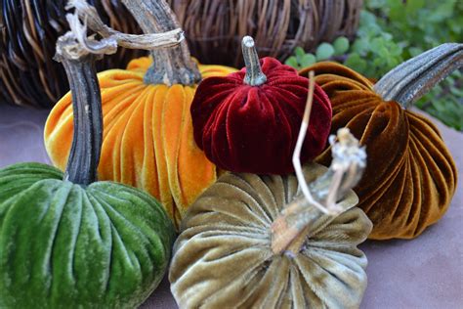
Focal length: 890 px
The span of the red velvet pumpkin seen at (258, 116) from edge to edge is 8.8 centimetres.
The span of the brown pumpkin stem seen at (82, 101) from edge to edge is 1.7 centimetres.
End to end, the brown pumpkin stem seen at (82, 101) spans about 10.6 centimetres.
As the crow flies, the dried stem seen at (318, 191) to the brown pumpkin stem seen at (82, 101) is 17.0 centimetres.
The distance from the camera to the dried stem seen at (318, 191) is 48.5 centimetres.
